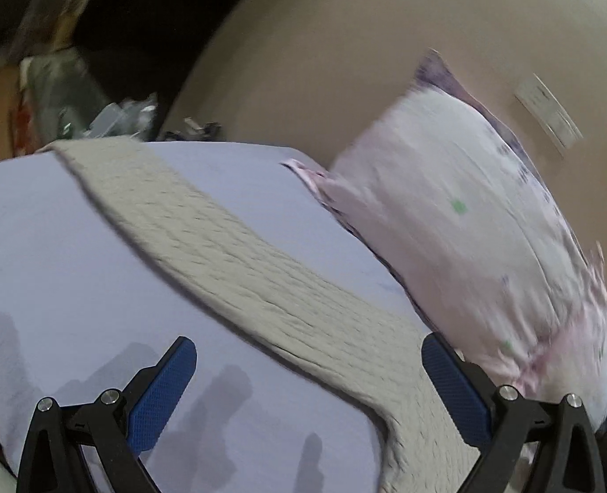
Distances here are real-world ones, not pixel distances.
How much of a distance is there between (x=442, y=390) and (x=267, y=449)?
0.102 metres

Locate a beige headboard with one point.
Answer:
[355,60]

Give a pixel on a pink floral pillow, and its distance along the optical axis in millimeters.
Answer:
[479,237], 333 millimeters

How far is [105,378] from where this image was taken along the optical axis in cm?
9.3

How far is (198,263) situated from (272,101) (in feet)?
1.780

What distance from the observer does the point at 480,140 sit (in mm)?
350

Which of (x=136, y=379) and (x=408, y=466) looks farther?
(x=408, y=466)

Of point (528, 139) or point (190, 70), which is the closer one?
point (528, 139)

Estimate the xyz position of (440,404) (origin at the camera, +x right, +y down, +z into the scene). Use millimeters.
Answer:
(155, 177, 243)

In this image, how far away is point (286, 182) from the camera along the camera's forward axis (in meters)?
0.381

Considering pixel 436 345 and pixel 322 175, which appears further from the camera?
pixel 322 175

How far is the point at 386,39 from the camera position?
43.9 centimetres

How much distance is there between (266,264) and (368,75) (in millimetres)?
487

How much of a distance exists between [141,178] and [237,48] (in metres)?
0.599

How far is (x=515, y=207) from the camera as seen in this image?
12.80 inches

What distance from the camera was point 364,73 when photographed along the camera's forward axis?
48.5cm

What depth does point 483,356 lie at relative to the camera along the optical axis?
35.4 centimetres

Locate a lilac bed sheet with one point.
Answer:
(45,246)

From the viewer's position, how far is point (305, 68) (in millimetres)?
529

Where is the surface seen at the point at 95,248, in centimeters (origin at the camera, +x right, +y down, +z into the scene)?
(-12.9, 0.0, 13.3)
